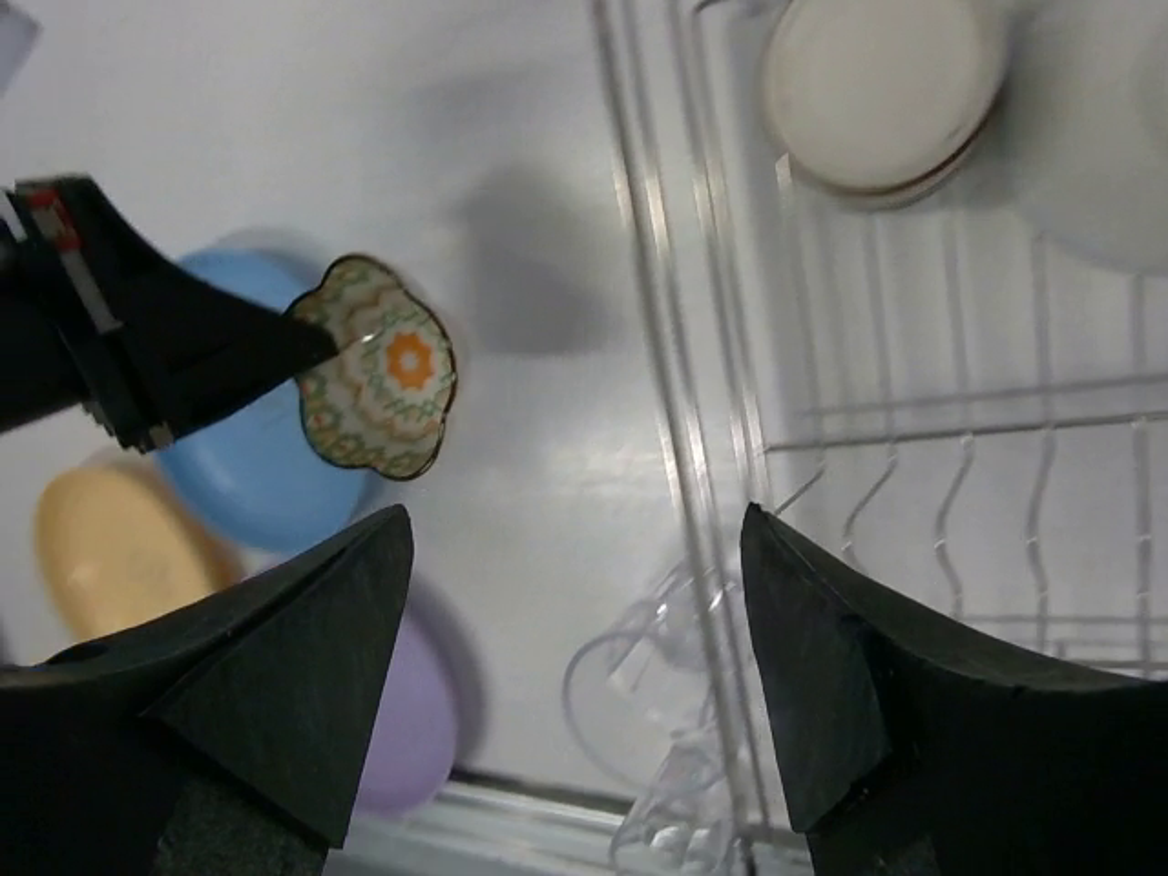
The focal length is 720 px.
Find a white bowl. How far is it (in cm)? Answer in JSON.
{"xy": [1114, 146], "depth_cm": 21.0}
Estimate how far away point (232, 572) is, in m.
0.531
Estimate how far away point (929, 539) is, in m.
0.341
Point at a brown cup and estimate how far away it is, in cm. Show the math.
Pixel: (886, 88)
Edges: (761, 102), (993, 102)
Apparent span = 993 - 761 = 232 px
Actual span ≈ 6.4 cm
Depth = focal length * actual span / apparent span = 720 * 6.4 / 232 = 19.9 cm
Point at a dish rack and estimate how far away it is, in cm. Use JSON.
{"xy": [876, 438], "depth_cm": 33.7}
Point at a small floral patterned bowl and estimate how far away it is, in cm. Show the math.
Pixel: (380, 389)
Edges: (366, 257), (385, 477)
Apparent span = sqrt((385 - 366)^2 + (477 - 257)^2) = 221 px
Actual span ≈ 9.7 cm
Depth = focal length * actual span / apparent span = 720 * 9.7 / 221 = 31.6 cm
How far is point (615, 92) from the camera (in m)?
0.340
